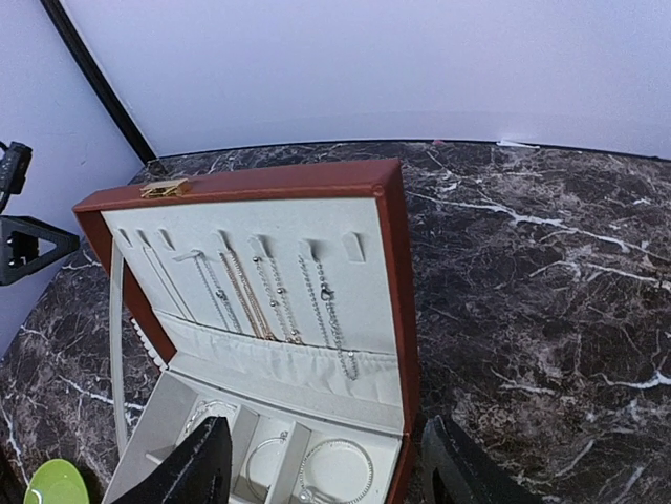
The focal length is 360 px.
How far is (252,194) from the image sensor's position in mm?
148

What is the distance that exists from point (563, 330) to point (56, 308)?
77.6 cm

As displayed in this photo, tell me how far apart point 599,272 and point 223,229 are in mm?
345

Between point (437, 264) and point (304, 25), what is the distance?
389 mm

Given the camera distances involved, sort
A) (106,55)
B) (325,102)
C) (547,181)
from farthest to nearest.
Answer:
(106,55) → (325,102) → (547,181)

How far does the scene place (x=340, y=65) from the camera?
1.618 feet

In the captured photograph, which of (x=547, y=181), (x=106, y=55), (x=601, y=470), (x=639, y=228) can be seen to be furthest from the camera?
(x=106, y=55)

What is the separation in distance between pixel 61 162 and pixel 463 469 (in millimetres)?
906

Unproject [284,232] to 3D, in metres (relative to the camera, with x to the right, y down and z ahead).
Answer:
(-0.020, -0.010, 0.172)

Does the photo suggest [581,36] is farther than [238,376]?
Yes

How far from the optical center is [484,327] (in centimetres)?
30.1

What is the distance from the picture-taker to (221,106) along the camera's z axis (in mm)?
644

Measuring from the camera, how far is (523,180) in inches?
15.68

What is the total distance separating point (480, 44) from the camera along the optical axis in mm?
385

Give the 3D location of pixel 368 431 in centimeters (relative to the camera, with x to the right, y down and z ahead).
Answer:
(2.8, 11.8, 21.7)

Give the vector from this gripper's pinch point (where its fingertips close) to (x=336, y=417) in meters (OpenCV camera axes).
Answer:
(0.007, 0.061, 0.137)

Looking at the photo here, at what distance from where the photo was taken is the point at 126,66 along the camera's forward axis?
2.091ft

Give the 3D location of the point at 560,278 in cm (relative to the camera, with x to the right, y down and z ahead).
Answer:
(23.1, 2.6, 30.2)

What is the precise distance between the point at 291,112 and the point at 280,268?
19.03 inches

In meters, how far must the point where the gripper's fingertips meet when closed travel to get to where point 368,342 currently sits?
0.106

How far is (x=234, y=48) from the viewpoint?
0.529 metres

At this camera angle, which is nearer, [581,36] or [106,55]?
[581,36]

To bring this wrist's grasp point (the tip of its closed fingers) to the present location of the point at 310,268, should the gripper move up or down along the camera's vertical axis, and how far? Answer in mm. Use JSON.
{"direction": "up", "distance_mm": 44}

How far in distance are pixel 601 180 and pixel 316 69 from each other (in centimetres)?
44.2

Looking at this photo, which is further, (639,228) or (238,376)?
(639,228)

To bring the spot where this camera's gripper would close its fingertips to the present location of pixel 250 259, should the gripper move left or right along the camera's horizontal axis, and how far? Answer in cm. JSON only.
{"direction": "left", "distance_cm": 4.2}

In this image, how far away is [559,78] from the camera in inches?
14.48
